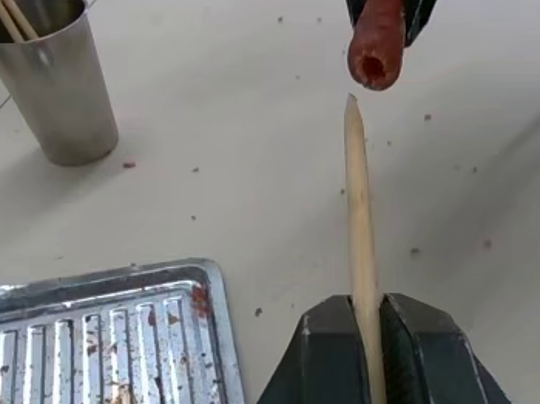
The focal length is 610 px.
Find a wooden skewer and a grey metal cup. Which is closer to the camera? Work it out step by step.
Wooden skewer: at (367, 296), depth ≈ 9.9 cm
Grey metal cup: at (53, 76), depth ≈ 34.9 cm
Depths: 9.9 < 34.9
Answer: wooden skewer
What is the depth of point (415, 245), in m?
0.318
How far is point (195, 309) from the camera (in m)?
0.290
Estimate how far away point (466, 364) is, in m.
0.073
